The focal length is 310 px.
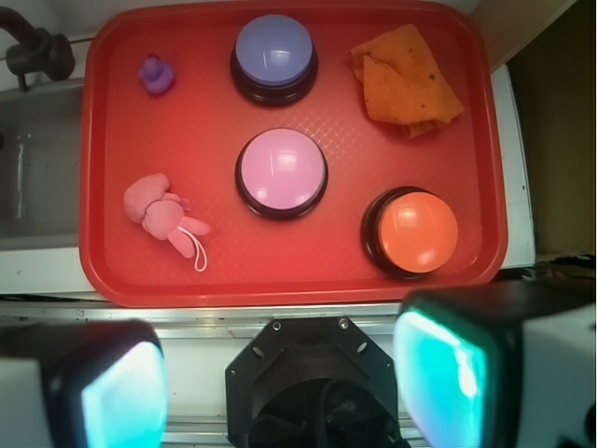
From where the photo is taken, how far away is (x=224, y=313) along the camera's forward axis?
0.925 ft

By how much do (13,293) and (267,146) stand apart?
29.3 centimetres

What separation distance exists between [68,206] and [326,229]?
0.26 meters

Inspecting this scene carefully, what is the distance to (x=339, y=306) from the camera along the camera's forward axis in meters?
0.28

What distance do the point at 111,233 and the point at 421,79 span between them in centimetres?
32.4

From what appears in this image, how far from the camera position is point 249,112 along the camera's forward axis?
0.978ft

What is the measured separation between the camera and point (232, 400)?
10.30 inches

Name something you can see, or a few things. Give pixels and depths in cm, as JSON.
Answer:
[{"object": "orange cloth", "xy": [406, 83], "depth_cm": 27.6}, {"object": "pink button", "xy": [281, 169], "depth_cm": 26.3}, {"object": "blue-purple button", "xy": [272, 51], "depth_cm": 26.8}, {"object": "small pink plush bunny", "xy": [161, 214], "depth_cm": 25.5}, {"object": "red tray", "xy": [112, 139], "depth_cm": 29.4}, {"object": "purple duck", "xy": [157, 75], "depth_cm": 28.2}]

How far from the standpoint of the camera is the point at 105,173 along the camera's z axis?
29.2 cm

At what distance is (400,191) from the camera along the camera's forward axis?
281mm

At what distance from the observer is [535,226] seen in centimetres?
29.7

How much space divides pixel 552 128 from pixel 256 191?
304 mm

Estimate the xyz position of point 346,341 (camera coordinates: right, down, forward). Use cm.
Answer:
(5.6, 10.0, 27.1)

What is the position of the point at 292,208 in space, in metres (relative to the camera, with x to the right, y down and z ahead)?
(0.008, -0.017, 0.267)

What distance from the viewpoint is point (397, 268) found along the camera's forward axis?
272 mm
